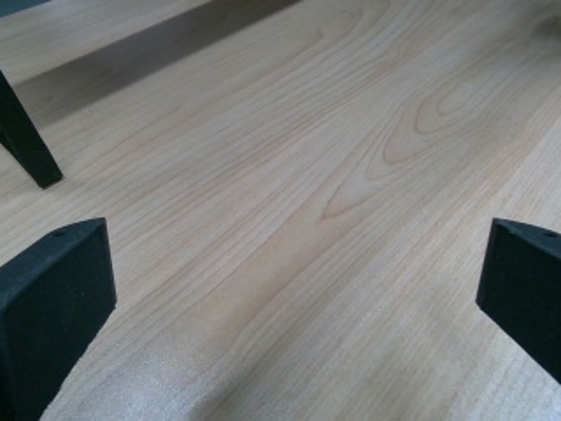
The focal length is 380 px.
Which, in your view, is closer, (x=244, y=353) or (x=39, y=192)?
(x=244, y=353)

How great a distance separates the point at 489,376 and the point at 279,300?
81 millimetres

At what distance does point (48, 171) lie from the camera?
0.22 meters

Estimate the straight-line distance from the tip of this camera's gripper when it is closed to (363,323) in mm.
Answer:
64

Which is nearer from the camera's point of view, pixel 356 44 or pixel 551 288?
pixel 551 288

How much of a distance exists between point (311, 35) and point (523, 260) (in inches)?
13.42

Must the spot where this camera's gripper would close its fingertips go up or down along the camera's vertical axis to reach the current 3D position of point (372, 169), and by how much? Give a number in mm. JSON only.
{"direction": "up", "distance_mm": 31}

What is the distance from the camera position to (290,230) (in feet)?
0.63

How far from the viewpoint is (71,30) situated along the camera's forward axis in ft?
1.46

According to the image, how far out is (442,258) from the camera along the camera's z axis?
17.6 centimetres

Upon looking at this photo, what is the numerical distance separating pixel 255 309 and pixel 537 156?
0.592ft

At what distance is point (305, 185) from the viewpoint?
0.709 ft

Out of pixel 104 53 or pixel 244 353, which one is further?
pixel 104 53

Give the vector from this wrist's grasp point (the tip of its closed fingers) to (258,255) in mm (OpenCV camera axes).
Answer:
(-13, 14, 69)

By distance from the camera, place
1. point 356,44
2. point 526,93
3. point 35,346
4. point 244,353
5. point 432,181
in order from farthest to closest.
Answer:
point 356,44 > point 526,93 > point 432,181 > point 244,353 > point 35,346

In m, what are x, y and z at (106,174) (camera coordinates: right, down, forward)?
(-0.111, -0.023, 0.234)

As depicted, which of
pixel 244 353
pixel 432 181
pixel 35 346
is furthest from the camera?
pixel 432 181

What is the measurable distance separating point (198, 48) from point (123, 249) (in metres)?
0.26

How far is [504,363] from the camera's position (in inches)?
5.56

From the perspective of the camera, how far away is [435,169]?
219mm

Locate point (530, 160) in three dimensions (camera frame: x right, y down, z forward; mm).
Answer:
(138, -28, 219)

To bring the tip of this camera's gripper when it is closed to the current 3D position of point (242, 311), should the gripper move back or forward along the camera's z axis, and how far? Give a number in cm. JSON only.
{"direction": "forward", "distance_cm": 4.8}

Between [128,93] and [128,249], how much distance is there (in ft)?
0.58

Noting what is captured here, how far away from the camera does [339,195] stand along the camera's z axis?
0.684 ft

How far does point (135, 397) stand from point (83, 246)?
0.09 meters

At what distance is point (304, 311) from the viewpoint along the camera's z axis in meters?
0.16

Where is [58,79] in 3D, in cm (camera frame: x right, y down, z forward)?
(-20.9, -12.3, 34.4)
